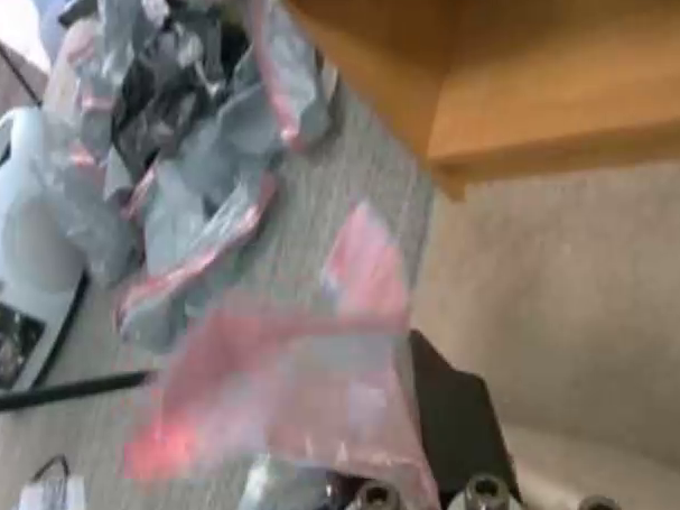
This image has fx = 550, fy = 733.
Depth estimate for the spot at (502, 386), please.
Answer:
51.7 centimeters.
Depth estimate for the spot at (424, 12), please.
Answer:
59.9 centimeters.
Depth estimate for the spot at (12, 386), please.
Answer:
127.2 centimeters.
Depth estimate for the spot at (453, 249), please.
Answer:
61.2 centimeters.
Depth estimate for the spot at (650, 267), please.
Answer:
45.3 centimeters.
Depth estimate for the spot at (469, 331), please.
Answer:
56.4 centimeters.
